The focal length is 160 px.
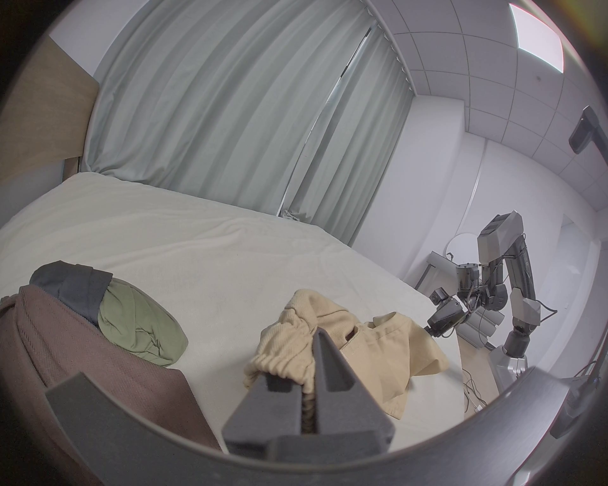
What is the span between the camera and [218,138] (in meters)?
0.837

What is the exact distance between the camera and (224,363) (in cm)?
18.3

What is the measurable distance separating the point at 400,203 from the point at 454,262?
1245mm

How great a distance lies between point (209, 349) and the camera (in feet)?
0.630

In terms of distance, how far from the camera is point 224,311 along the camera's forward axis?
27.1 cm

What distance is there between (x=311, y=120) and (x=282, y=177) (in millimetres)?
524

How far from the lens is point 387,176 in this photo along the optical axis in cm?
203.9

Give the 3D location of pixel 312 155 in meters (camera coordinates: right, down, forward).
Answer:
(0.076, -0.743, 1.283)

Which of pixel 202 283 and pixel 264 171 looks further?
pixel 264 171

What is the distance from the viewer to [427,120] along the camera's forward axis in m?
1.646

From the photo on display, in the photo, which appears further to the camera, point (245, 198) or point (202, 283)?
point (245, 198)

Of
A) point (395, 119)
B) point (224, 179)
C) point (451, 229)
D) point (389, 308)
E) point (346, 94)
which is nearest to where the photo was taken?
point (389, 308)

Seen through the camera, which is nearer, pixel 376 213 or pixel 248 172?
pixel 248 172

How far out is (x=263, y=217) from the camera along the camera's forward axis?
1.118 m

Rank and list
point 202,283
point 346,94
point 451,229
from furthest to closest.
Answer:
point 451,229 → point 346,94 → point 202,283

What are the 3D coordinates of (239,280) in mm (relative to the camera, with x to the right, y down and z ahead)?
(-154, 89, 377)

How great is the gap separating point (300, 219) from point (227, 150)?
88.7 cm

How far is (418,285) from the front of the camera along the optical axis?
208.7cm

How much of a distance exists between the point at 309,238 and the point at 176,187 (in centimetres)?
91.8

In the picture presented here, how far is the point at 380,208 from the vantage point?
210.6cm

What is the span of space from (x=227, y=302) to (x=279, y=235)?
0.598 meters

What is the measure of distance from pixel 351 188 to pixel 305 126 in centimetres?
88.4

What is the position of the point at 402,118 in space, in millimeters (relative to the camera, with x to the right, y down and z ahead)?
(1393, -1766, 1747)
